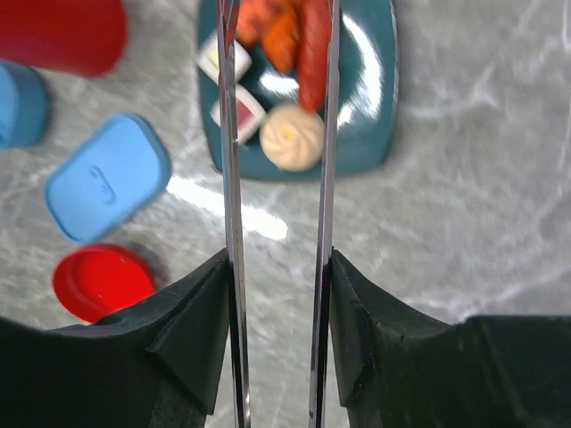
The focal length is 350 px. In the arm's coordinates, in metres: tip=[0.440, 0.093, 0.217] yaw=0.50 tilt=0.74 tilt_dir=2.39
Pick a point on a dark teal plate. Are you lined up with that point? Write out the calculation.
Dark teal plate: at (368, 49)
Going straight down, the gripper lands at: (348, 195)
Offset right in the image ~ 0.017 m
Offset up in the image ~ 0.127 m
Image right, in the arm's axes = (cos(yaw), sin(yaw)) = (cos(0.50), sin(0.50)) = (0.878, 0.479)
Image up, in the arm's axes = (-sin(yaw), cos(yaw)) = (-0.479, 0.878)
Move = offset right * image right + offset up * image up = 0.017 * (0.878, 0.479) + 0.127 * (-0.479, 0.878) = (-0.046, 0.120) m
Target = tip + move = (0.440, 0.093) + (-0.046, 0.120) = (0.394, 0.213) m
Distance to move = sqrt((-0.046)**2 + 0.120**2) = 0.129 m
Lined up (within 0.02 m)? 0.129 >= 0.02, so no
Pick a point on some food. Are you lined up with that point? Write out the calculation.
Food: at (292, 131)
Going straight down, the gripper lands at: (348, 195)
Offset right in the image ~ -0.042 m
Offset up in the image ~ 0.059 m
Image right, in the arm's axes = (cos(yaw), sin(yaw)) = (cos(0.50), sin(0.50)) = (0.878, 0.479)
Image up, in the arm's axes = (-sin(yaw), cos(yaw)) = (-0.479, 0.878)
Move = offset right * image right + offset up * image up = -0.042 * (0.878, 0.479) + 0.059 * (-0.479, 0.878) = (-0.065, 0.032) m
Target = tip + move = (0.440, 0.093) + (-0.065, 0.032) = (0.375, 0.125) m
Distance to move = sqrt((-0.065)**2 + 0.032**2) = 0.072 m
Lined up (within 0.02 m)? 0.072 >= 0.02, so no
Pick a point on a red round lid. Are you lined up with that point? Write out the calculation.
Red round lid: at (102, 278)
Going straight down, the gripper lands at: (348, 195)
Offset right in the image ~ -0.290 m
Offset up in the image ~ -0.108 m
Image right, in the arm's axes = (cos(yaw), sin(yaw)) = (cos(0.50), sin(0.50)) = (0.878, 0.479)
Image up, in the arm's axes = (-sin(yaw), cos(yaw)) = (-0.479, 0.878)
Move = offset right * image right + offset up * image up = -0.290 * (0.878, 0.479) + (-0.108) * (-0.479, 0.878) = (-0.203, -0.234) m
Target = tip + move = (0.440, 0.093) + (-0.203, -0.234) = (0.237, -0.141) m
Distance to move = sqrt((-0.203)**2 + (-0.234)**2) = 0.310 m
Lined up (within 0.02 m)? 0.310 >= 0.02, so no
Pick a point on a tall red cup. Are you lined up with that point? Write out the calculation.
Tall red cup: at (70, 36)
Going straight down, the gripper lands at: (348, 195)
Offset right in the image ~ -0.247 m
Offset up in the image ~ 0.149 m
Image right, in the arm's axes = (cos(yaw), sin(yaw)) = (cos(0.50), sin(0.50)) = (0.878, 0.479)
Image up, in the arm's axes = (-sin(yaw), cos(yaw)) = (-0.479, 0.878)
Move = offset right * image right + offset up * image up = -0.247 * (0.878, 0.479) + 0.149 * (-0.479, 0.878) = (-0.288, 0.013) m
Target = tip + move = (0.440, 0.093) + (-0.288, 0.013) = (0.152, 0.106) m
Distance to move = sqrt((-0.288)**2 + 0.013**2) = 0.288 m
Lined up (within 0.02 m)? 0.288 >= 0.02, so no
